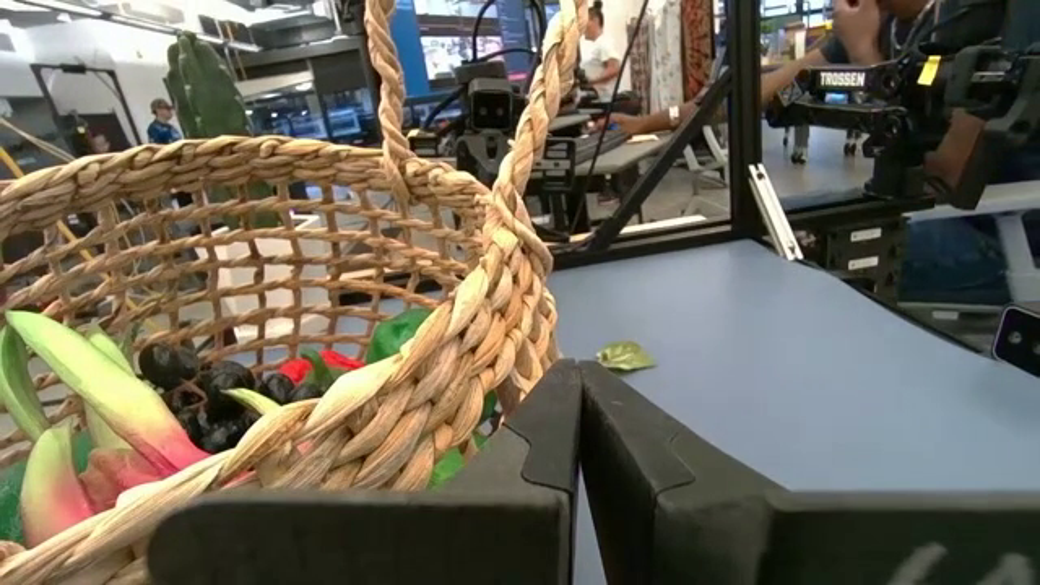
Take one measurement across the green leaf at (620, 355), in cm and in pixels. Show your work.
Real span ≈ 4.6 cm
Edge pixels: (597, 355), (649, 355)
Apparent span = 649 - 597 = 52 px
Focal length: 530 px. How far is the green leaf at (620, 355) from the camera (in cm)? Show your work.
Depth = focal length × real span / apparent span = 530 × 4.6 / 52 = 46.9 cm
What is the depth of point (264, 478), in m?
0.094
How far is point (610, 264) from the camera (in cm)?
71.9
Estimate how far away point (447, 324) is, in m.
0.128
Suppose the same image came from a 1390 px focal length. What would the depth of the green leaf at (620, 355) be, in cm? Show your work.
Depth = focal length × real span / apparent span = 1390 × 4.6 / 52 = 123.0 cm
